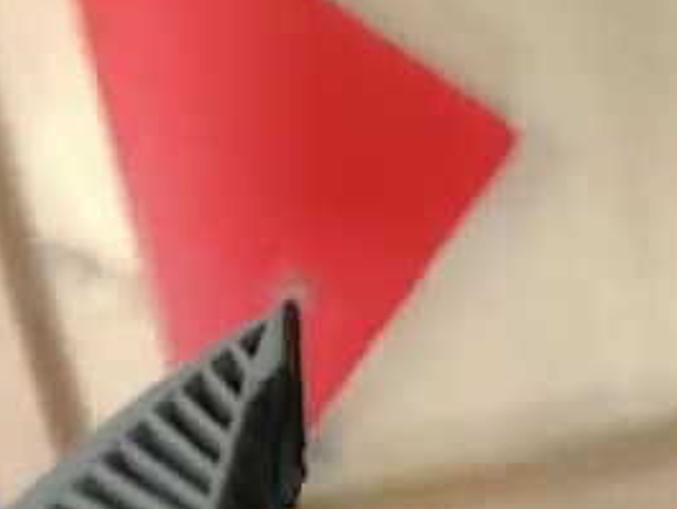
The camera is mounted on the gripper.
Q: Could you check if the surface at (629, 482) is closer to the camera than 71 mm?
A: No.
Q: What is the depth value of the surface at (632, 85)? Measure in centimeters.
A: 12.8 cm.
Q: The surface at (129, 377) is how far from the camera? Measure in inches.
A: 5.6 in.
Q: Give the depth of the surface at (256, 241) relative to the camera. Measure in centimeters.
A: 13.2 cm.
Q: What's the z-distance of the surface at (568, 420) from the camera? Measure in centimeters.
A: 14.6 cm.
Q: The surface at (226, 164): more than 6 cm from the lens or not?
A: Yes.
